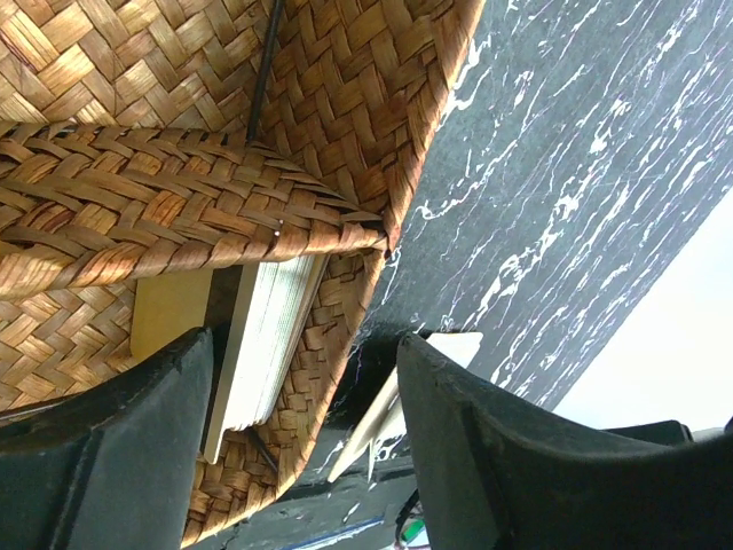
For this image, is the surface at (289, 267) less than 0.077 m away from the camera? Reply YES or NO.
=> NO
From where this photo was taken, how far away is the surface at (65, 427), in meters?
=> 0.070 m
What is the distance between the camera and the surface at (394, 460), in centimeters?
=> 47.7 cm
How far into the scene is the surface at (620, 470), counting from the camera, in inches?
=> 1.8 in
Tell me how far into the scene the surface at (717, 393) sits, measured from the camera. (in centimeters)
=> 77.3 cm
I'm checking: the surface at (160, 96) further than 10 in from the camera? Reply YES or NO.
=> NO
